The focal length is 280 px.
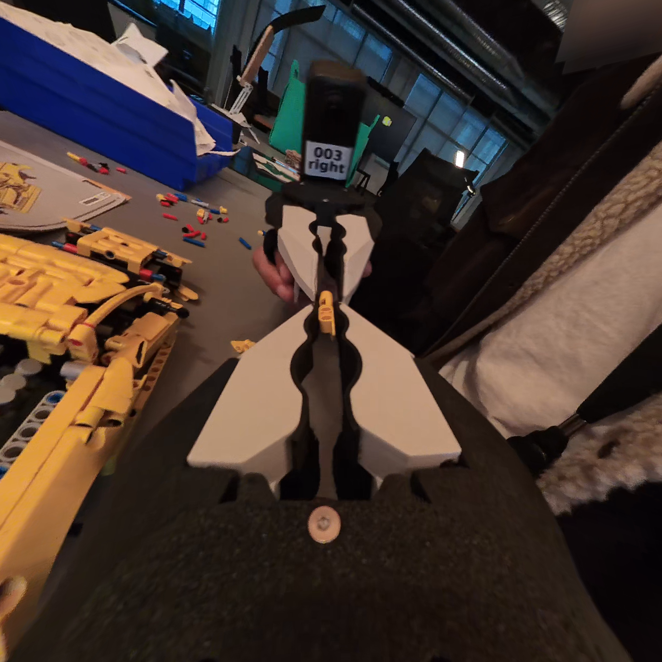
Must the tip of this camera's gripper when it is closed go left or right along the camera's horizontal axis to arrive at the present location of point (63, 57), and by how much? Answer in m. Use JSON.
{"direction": "left", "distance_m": 0.324}

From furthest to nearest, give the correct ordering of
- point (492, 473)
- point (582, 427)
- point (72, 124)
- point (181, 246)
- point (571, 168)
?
1. point (72, 124)
2. point (181, 246)
3. point (571, 168)
4. point (582, 427)
5. point (492, 473)

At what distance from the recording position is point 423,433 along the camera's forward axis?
70 millimetres

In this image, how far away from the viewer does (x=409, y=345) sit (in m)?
0.369

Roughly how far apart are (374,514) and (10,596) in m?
0.114

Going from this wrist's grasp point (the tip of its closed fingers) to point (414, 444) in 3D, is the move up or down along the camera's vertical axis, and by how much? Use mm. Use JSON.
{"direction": "down", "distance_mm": 42}

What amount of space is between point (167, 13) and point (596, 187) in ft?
22.824

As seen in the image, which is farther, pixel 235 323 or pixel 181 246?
pixel 181 246

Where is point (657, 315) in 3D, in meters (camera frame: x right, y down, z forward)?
(0.189, -0.009, 0.161)

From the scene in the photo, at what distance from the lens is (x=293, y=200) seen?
0.735ft

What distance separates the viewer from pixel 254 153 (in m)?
0.942

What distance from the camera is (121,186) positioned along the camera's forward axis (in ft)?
1.212

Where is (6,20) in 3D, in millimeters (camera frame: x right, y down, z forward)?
(-371, -354, 317)

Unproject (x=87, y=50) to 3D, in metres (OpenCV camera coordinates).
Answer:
(-0.356, -0.409, 0.405)

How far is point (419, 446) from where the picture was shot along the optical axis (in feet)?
0.221

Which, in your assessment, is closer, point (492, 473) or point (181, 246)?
point (492, 473)

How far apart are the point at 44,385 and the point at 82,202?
0.265m

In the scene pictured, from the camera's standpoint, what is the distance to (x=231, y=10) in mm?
4850

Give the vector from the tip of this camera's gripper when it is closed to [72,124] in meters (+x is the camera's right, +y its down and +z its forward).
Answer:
(-0.356, -0.269, 0.230)

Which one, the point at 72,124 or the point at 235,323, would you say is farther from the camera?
the point at 72,124

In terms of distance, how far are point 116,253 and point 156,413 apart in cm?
12.4

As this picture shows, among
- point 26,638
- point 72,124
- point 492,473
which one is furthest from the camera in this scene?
point 72,124

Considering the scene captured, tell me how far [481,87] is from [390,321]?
6540 mm

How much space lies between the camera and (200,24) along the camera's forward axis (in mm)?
4717

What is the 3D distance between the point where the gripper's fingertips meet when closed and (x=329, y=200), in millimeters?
119

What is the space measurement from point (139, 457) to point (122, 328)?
138 millimetres

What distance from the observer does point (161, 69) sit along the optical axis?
0.552 metres
